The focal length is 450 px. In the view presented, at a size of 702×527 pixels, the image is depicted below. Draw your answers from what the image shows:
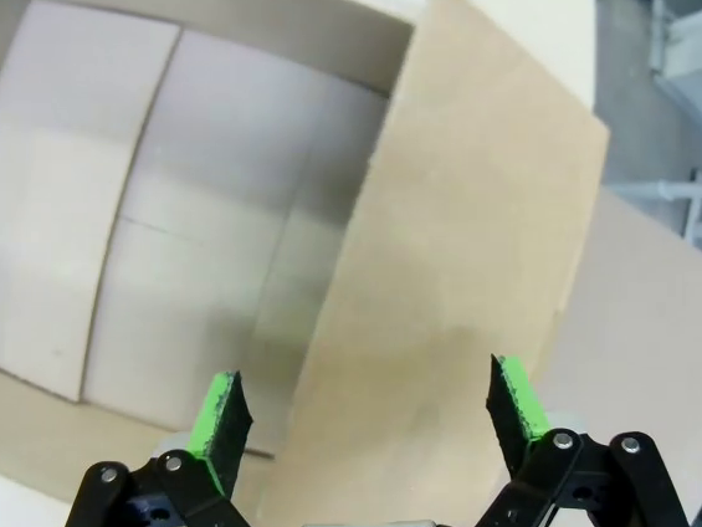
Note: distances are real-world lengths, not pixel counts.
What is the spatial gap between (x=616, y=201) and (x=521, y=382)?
0.879 ft

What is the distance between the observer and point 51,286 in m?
0.237

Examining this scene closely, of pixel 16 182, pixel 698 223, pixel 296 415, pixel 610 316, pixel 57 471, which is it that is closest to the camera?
pixel 296 415

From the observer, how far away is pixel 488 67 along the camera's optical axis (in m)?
0.141

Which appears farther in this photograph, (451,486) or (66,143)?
(66,143)

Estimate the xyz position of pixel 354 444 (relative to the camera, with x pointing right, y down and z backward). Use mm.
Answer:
(1, 61, -145)

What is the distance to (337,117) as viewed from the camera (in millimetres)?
264

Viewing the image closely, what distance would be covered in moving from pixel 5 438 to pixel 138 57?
0.756 feet

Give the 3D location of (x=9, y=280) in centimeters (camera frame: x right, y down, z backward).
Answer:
(-22.0, 1.0, -23.2)

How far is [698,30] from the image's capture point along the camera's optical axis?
113.9 cm

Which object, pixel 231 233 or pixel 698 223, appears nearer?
pixel 231 233

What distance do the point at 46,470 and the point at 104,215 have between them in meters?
0.148

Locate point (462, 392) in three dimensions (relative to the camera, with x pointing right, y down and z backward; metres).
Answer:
(0.043, 0.049, -0.164)

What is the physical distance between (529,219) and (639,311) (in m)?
0.252

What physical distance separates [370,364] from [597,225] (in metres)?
0.260

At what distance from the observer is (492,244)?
0.512 ft

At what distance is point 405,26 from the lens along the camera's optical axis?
0.176 meters

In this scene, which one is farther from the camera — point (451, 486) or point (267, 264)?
point (267, 264)

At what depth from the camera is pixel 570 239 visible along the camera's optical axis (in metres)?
0.177

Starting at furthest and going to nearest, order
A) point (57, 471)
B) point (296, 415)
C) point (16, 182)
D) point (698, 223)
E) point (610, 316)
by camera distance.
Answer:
point (698, 223)
point (610, 316)
point (16, 182)
point (57, 471)
point (296, 415)

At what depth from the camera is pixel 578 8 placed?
19.2 cm

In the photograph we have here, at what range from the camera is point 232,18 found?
213 mm

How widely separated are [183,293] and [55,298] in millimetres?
85
